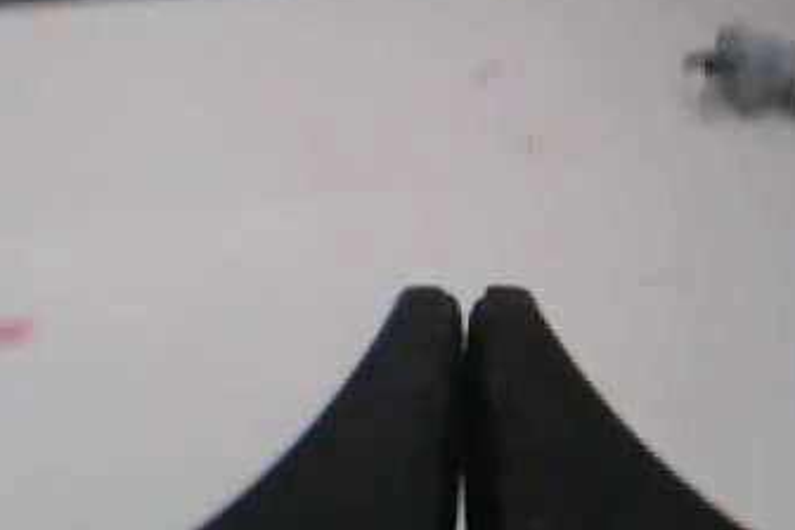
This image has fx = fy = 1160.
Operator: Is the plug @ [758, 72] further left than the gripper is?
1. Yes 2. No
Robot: 2
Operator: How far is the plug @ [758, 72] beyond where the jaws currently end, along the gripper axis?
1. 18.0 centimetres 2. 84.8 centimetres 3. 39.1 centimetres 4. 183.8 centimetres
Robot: 3
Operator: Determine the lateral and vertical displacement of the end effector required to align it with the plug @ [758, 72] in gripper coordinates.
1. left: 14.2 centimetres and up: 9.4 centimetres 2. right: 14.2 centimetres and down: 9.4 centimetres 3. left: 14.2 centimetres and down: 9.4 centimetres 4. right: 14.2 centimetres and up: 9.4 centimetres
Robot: 2
